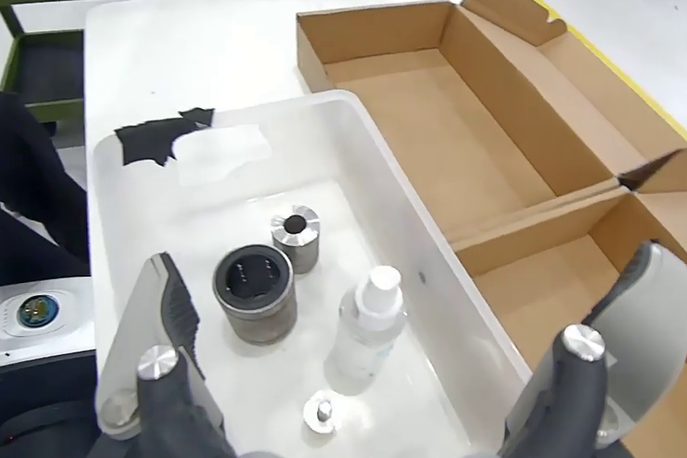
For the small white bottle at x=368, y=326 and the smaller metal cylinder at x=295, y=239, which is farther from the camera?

The smaller metal cylinder is further away.

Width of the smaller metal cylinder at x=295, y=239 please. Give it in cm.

It measures about 3 cm.

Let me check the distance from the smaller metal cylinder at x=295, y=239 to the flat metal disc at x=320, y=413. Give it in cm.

I'd say 12 cm.

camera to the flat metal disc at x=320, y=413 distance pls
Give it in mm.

The depth is 234 mm.

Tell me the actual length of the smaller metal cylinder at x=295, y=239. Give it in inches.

2 in or so.

